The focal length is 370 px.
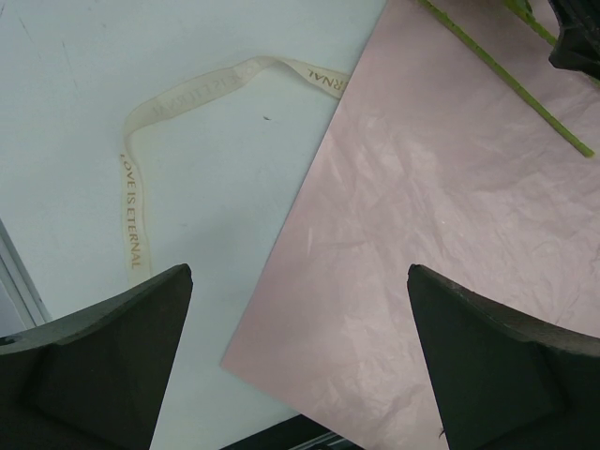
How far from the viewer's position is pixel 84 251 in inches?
14.29

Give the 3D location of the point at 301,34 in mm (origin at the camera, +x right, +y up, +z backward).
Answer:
(-1, 178, -332)

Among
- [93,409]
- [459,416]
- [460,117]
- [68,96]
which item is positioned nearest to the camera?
[93,409]

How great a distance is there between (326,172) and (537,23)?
22.0cm

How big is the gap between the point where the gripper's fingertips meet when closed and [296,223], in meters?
0.195

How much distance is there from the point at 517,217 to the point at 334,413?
0.248 m

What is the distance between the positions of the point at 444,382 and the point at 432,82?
0.288 m

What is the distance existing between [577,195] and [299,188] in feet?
0.812

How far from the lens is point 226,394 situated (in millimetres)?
359

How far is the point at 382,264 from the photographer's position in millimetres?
339

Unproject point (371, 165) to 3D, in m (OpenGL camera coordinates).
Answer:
(0.063, 0.059, -0.334)

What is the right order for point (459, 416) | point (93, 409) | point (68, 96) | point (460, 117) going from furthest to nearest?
point (68, 96) > point (460, 117) > point (459, 416) > point (93, 409)

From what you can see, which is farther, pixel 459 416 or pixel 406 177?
pixel 406 177

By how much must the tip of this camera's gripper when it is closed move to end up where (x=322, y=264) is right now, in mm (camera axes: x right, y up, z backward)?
(20, -14, -194)

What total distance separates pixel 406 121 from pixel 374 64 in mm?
59

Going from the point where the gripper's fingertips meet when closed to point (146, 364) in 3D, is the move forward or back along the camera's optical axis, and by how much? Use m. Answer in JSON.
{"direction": "back", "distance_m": 0.042}

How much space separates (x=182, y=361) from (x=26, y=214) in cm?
21.5

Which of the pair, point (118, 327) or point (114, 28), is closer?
point (118, 327)

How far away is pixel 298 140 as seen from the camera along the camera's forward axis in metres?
0.339

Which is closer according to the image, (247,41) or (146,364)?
(146,364)

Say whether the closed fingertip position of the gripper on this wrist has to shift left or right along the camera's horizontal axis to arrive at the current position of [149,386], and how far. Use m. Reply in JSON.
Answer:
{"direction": "left", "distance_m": 0.044}

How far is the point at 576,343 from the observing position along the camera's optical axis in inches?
2.75

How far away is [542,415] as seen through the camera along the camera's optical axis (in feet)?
0.217

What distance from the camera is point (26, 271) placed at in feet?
1.215

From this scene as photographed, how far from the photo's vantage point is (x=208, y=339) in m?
0.357

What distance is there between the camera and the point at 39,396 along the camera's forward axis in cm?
6.4

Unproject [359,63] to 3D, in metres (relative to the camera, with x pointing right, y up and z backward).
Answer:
(0.051, 0.150, -0.329)
